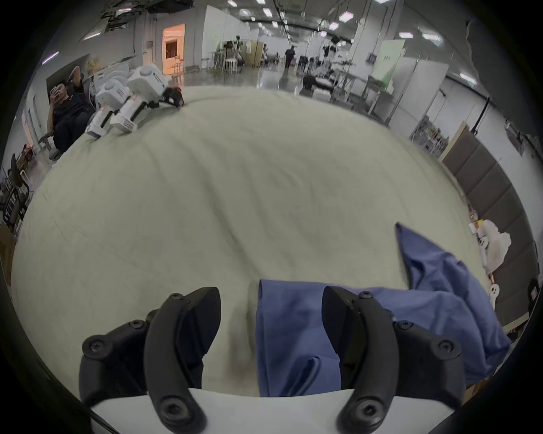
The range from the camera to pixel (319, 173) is 25.3 cm.
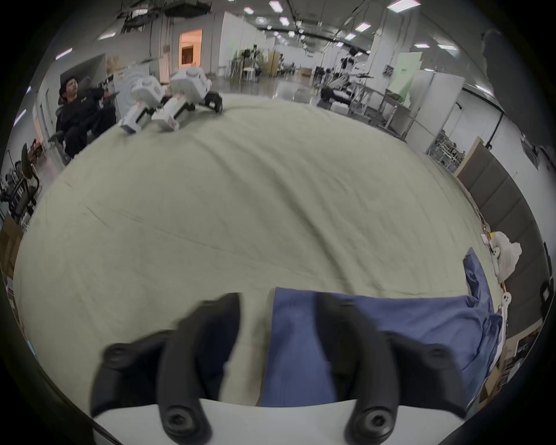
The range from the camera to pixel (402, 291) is 16.6 cm.
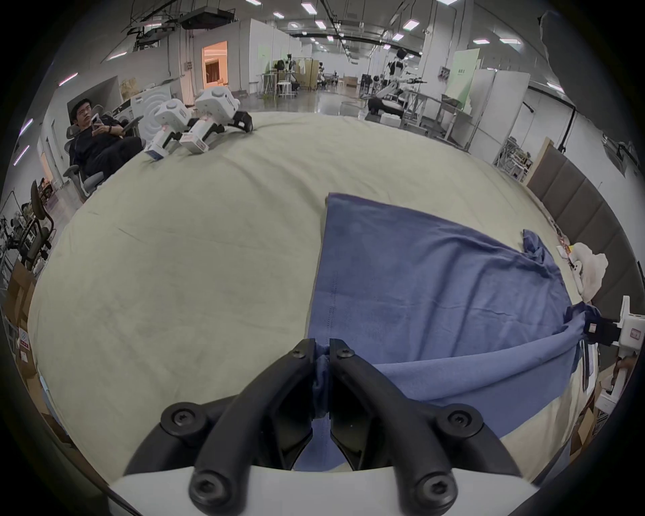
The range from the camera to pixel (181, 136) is 44.0 cm.
